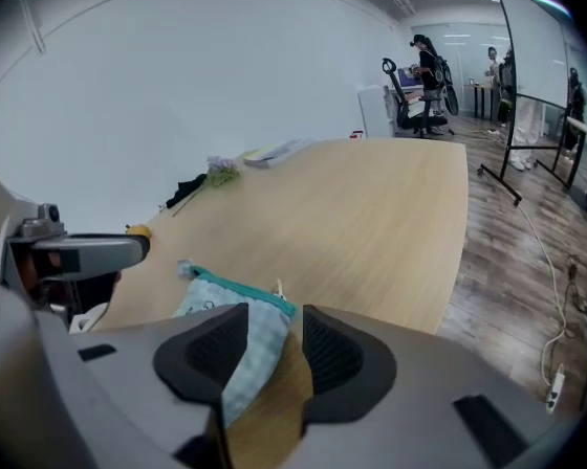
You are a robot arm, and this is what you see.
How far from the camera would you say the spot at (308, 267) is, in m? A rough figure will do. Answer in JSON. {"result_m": 0.17}
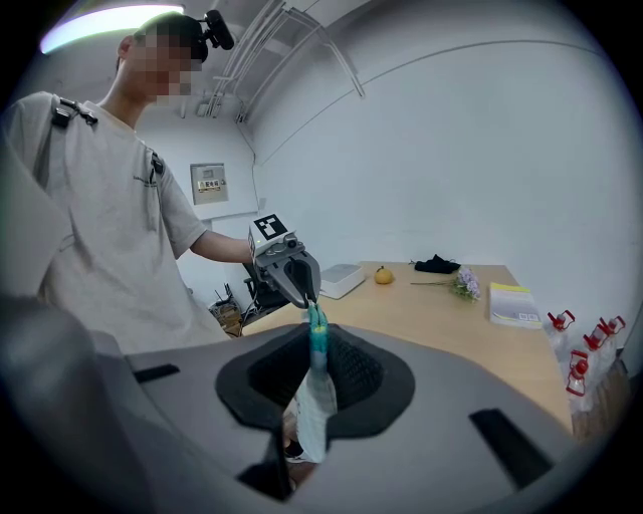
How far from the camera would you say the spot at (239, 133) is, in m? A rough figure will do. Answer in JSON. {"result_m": 1.87}
